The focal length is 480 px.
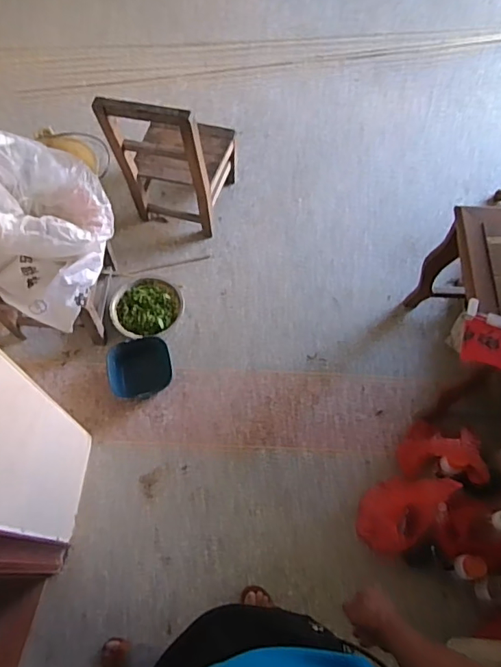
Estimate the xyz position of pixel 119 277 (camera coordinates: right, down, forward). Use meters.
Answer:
(-0.479, -0.204, 1.753)

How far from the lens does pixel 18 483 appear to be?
3.476ft

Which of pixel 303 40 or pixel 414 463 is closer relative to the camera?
pixel 414 463

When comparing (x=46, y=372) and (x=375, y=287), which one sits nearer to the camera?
(x=46, y=372)

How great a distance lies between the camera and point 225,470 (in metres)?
1.506

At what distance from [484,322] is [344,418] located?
1.819 ft

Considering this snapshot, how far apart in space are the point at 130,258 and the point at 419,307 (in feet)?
3.559

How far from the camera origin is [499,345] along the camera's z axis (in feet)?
3.889

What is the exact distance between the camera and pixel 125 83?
224.9 centimetres

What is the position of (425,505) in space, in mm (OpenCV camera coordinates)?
(482, 477, 1341)

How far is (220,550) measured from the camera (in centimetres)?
139.5

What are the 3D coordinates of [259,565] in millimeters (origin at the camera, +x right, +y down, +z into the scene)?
(26, 677, 1381)

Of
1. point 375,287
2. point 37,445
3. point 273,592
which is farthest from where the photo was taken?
point 375,287

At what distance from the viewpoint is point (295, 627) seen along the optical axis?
22.55 inches

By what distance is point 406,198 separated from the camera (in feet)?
6.679

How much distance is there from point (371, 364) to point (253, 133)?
1.135 m

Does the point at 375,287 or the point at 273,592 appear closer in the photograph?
the point at 273,592

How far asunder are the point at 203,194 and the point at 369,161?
0.832m

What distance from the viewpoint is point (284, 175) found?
2.051 metres

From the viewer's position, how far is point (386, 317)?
1.766 m

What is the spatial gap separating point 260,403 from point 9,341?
92.4 centimetres

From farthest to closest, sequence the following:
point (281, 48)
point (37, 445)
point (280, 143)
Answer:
point (281, 48), point (280, 143), point (37, 445)

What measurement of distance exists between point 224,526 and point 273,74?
198.1 centimetres
